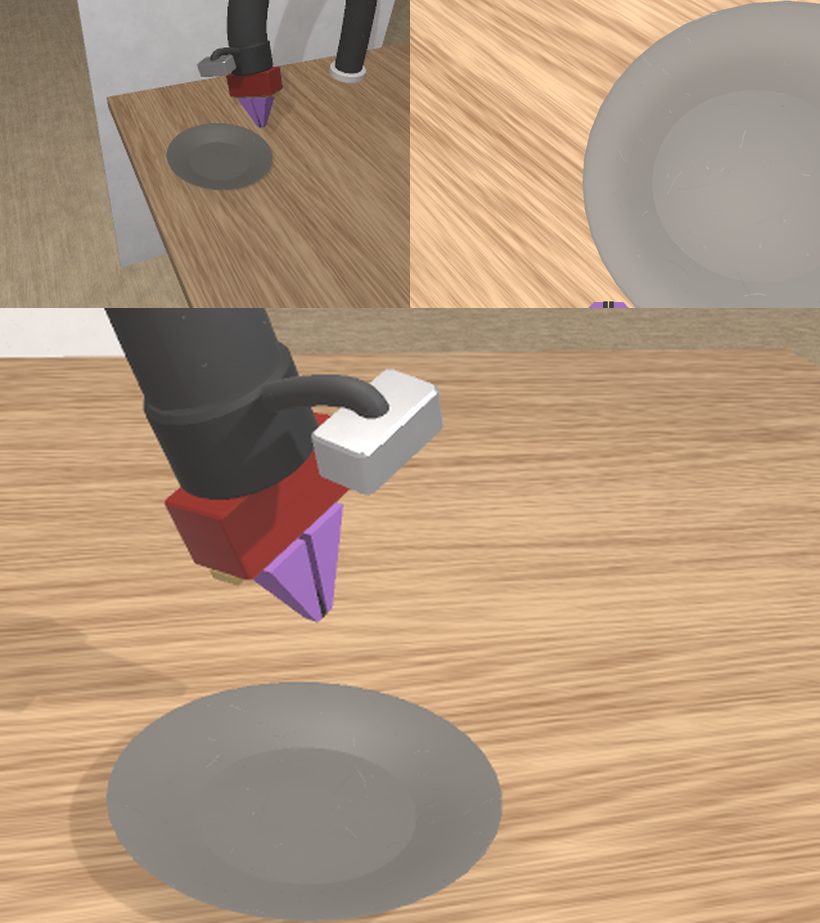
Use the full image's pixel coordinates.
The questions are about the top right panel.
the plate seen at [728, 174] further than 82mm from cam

yes

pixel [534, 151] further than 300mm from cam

no

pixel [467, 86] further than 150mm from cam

yes

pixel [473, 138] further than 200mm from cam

yes

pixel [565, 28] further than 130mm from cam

yes

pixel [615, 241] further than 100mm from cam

yes

